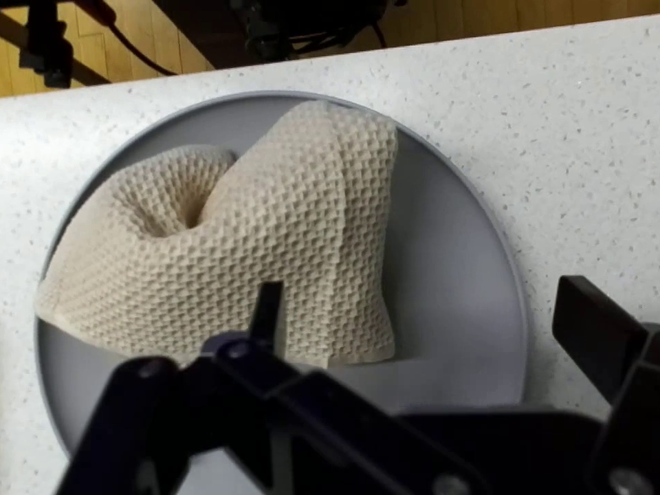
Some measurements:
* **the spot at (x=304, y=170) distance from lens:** 22.0cm
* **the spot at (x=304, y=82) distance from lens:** 29.1cm
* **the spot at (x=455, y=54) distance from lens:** 28.5cm
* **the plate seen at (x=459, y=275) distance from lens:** 27.6cm
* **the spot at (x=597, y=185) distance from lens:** 27.9cm
